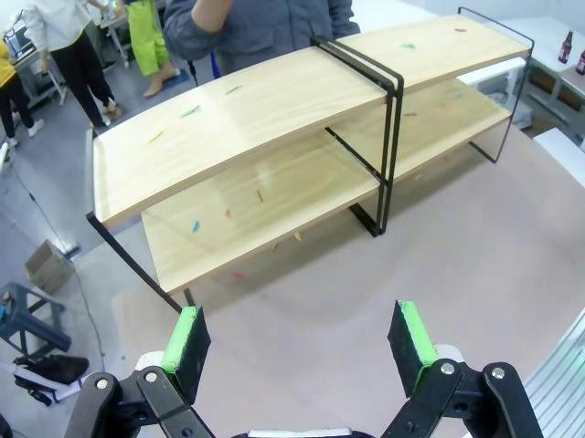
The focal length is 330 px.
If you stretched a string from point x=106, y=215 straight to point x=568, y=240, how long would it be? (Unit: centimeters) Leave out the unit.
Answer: 90
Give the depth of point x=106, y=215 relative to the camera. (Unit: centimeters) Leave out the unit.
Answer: 34
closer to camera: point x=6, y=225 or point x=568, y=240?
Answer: point x=568, y=240
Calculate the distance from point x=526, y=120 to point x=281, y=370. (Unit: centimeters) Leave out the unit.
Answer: 196
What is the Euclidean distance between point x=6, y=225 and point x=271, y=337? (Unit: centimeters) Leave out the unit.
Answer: 264
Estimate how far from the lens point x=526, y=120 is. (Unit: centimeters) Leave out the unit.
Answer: 157
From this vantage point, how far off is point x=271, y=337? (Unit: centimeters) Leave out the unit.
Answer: 58
